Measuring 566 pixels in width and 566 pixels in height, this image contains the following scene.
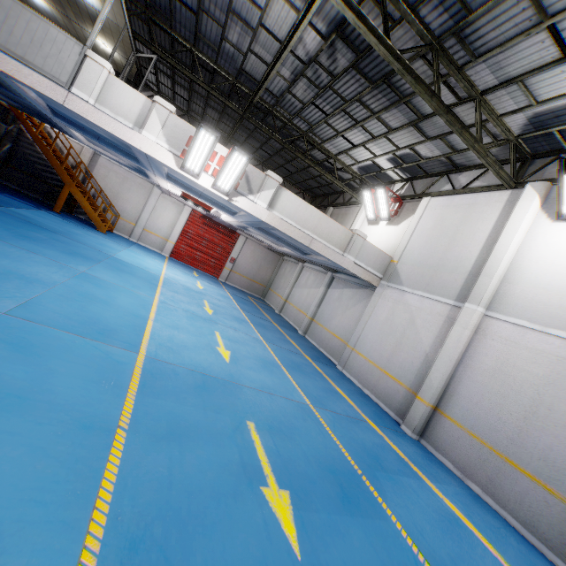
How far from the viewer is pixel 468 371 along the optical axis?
25.0 ft

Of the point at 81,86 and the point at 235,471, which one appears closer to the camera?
the point at 235,471

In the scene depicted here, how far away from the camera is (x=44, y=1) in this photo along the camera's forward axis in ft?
31.6

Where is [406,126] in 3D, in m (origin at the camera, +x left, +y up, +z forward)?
(-4.37, 5.53, 10.02)

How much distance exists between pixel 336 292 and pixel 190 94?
1361 centimetres

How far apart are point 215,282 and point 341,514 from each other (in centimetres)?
1644

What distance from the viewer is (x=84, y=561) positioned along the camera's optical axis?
2.00 metres

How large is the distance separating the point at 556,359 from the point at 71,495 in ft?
28.5

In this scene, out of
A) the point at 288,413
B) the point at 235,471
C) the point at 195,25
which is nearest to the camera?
the point at 235,471

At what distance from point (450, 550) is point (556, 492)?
318cm

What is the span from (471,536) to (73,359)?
6.87m

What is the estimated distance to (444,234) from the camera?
10.2 metres

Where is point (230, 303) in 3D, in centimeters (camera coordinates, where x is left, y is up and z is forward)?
(264, -104, 1419)

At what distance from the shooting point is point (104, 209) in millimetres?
18016

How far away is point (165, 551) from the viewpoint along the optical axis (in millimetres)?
2299

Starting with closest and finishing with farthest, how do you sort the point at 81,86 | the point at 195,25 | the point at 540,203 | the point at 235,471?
the point at 235,471 → the point at 81,86 → the point at 540,203 → the point at 195,25

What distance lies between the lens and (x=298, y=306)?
57.4 feet

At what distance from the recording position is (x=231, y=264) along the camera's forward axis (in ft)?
70.0

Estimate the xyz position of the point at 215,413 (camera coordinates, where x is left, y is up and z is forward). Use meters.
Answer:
(1.07, -2.07, 4.48)

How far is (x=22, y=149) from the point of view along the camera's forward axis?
52.9 ft

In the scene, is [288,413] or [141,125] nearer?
[288,413]

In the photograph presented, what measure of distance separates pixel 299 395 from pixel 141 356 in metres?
3.75

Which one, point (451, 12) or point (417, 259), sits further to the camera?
point (417, 259)
